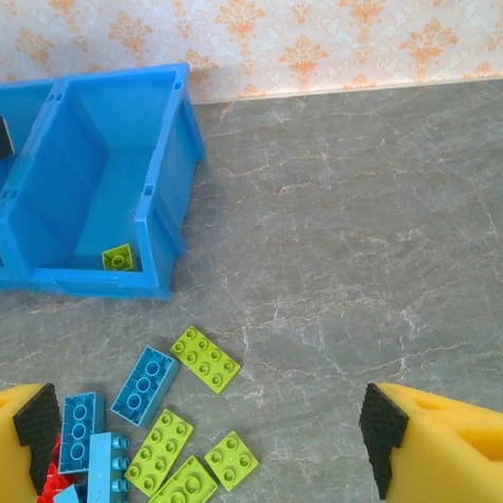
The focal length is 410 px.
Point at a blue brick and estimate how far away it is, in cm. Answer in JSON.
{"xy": [144, 390], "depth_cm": 37.3}
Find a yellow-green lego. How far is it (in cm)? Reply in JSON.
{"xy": [232, 461], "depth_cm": 32.7}
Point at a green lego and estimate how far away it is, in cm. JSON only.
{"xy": [157, 455], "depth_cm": 34.5}
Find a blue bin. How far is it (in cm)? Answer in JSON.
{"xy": [96, 177], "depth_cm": 52.8}
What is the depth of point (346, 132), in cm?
48.6
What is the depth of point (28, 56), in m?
0.57
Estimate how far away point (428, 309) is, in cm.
36.3
